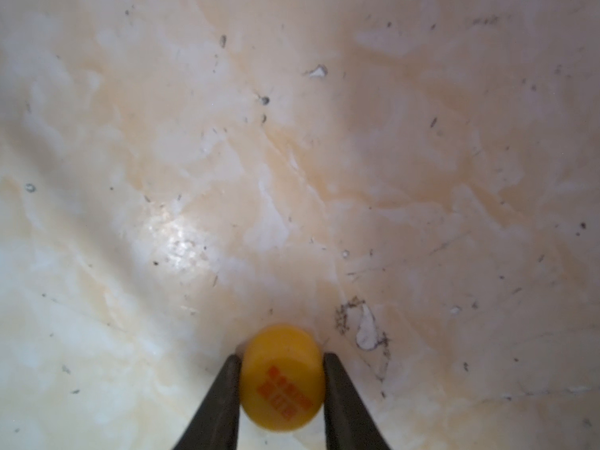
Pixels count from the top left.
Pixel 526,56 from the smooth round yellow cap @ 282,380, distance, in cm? 12.2
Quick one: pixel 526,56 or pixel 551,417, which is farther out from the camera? pixel 551,417
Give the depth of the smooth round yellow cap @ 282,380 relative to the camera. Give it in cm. 8.3
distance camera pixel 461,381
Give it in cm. 10.8
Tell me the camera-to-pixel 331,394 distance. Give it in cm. 7.8
